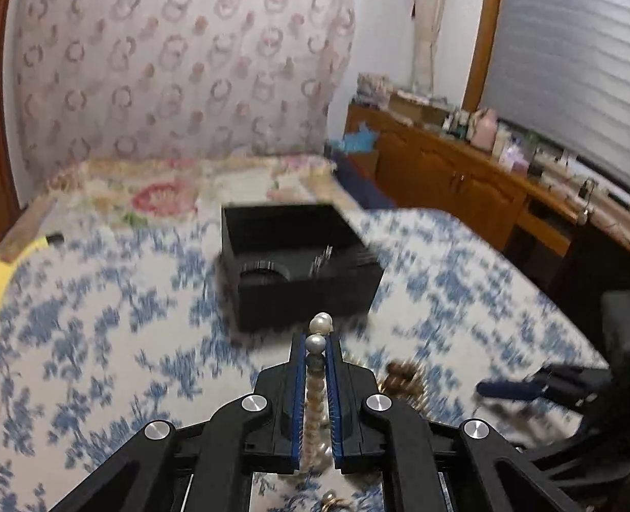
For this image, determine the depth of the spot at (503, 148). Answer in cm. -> 140.3 centimeters
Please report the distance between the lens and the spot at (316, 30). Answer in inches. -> 68.5 inches
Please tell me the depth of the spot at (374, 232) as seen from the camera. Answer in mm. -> 442 millimeters
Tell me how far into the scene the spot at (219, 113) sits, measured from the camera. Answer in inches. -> 73.1 inches
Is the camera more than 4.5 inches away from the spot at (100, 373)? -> yes
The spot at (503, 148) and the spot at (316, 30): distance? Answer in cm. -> 142.3 centimeters
